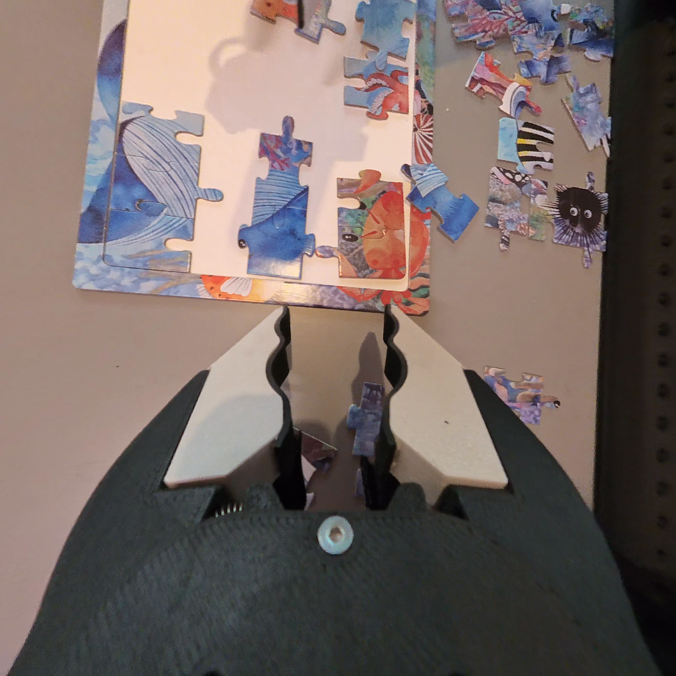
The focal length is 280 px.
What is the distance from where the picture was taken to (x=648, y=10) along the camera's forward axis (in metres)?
0.222

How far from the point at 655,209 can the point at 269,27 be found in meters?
0.300

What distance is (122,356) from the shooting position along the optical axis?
164mm

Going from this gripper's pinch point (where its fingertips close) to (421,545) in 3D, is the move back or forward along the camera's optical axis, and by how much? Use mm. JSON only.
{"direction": "back", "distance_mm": 104}

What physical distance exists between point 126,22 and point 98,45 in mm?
23

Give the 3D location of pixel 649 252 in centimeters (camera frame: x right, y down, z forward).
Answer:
(22.4, -6.1, 20.4)

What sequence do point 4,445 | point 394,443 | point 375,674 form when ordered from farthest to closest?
point 4,445 > point 394,443 > point 375,674

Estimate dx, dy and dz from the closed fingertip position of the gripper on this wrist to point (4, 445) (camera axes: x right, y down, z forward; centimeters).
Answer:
(-18.0, 7.3, 0.1)

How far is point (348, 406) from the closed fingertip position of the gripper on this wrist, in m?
0.068

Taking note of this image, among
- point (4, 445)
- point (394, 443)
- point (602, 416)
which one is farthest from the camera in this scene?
point (602, 416)

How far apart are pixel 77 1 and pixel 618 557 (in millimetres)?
495

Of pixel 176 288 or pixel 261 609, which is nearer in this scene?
pixel 261 609

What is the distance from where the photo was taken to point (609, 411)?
0.205 meters

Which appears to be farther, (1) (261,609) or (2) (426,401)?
(2) (426,401)

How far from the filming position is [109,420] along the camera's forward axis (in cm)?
16.1

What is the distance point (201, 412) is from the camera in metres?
0.077

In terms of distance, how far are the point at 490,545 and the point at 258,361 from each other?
76 millimetres

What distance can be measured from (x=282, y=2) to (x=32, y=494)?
1.108 ft

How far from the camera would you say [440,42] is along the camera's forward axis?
0.690 feet

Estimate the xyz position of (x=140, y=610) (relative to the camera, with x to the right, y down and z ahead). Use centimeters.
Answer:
(-2.9, 4.0, 4.1)

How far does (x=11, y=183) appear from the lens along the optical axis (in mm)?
161

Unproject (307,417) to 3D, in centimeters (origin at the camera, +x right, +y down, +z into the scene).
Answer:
(-1.9, 5.0, 17.9)

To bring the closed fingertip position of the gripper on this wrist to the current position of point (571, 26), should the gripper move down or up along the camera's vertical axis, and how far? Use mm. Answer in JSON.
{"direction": "up", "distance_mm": 235}

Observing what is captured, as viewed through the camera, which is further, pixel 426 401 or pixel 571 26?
pixel 571 26

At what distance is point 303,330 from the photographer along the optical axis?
7.15 inches

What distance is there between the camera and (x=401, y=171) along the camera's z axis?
0.199 metres

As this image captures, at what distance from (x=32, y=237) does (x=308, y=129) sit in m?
0.177
